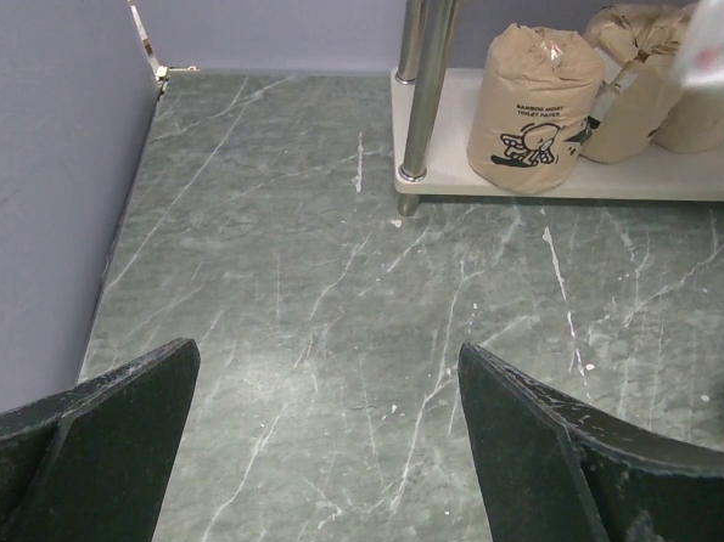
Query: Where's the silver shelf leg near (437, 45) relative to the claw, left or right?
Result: Looks like right.
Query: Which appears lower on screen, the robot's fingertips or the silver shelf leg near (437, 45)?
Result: The robot's fingertips are lower in the 2D image.
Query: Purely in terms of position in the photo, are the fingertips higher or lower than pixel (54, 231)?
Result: In the photo, the fingertips appear lower than pixel (54, 231).
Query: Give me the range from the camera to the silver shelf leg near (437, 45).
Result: That's 38.6 centimeters.
